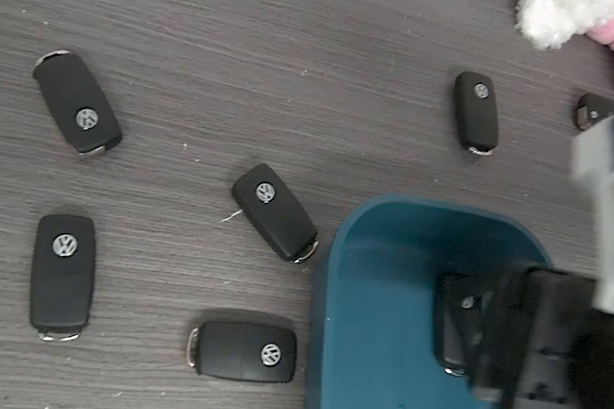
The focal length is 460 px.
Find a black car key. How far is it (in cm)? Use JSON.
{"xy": [75, 102], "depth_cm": 30.1}
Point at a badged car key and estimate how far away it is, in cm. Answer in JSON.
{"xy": [66, 235], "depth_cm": 27.8}
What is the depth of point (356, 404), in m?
0.315
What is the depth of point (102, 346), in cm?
28.5
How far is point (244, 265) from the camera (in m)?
0.323
